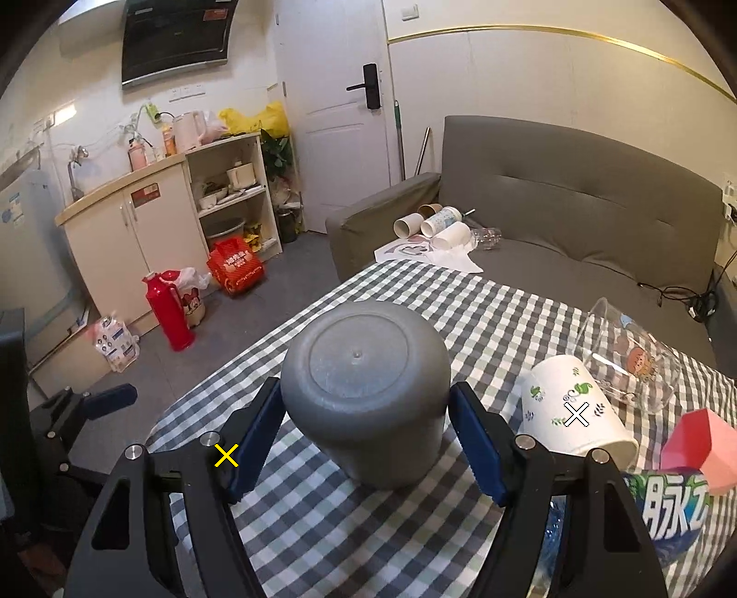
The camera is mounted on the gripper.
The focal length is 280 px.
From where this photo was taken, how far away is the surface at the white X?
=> approximately 11.1 cm
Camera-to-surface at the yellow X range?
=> approximately 6.5 cm
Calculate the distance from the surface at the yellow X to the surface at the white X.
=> approximately 15.5 cm
